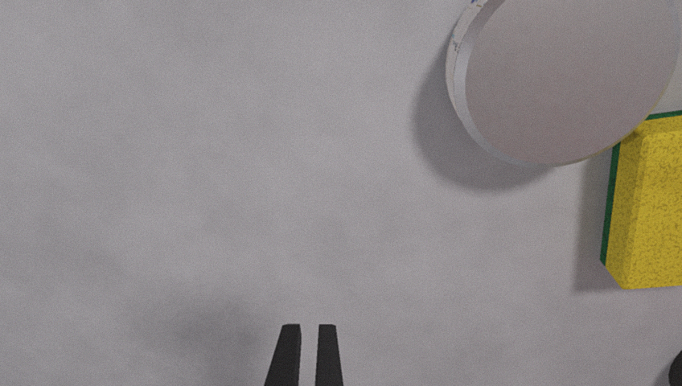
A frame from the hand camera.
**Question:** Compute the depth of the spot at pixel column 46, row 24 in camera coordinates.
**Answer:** 8.1 inches

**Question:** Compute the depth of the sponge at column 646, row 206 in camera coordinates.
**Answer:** 7.5 inches

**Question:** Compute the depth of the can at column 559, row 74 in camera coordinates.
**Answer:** 6.3 inches

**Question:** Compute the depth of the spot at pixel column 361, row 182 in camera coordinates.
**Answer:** 9.0 inches

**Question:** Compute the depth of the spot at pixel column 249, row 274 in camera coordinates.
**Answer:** 10.6 inches

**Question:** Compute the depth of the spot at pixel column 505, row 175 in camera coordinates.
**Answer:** 8.6 inches

